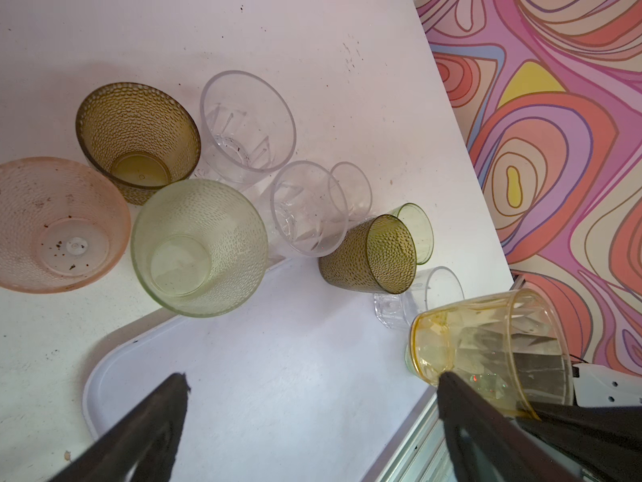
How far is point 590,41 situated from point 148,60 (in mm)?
719

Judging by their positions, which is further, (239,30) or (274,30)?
(274,30)

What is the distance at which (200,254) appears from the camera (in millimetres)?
261

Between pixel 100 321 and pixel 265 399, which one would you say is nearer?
pixel 100 321

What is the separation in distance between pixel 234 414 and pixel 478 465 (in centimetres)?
23.7

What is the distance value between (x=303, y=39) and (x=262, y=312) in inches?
14.56

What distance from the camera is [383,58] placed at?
51.0cm

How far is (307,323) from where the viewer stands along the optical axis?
1.047ft

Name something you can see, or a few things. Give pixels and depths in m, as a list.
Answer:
- pale green dotted tumbler (198, 246): 0.261 m

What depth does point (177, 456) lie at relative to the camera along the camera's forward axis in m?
0.23

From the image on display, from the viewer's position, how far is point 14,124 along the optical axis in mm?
200

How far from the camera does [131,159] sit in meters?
0.24

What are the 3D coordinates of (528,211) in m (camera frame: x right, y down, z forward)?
(0.484, -0.064, 0.646)

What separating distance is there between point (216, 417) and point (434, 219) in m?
0.45

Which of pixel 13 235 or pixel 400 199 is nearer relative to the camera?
pixel 13 235

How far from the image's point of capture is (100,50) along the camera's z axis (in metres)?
0.24

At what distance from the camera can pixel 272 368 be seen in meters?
0.28

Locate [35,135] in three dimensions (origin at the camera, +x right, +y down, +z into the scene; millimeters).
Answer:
(-228, -79, 206)
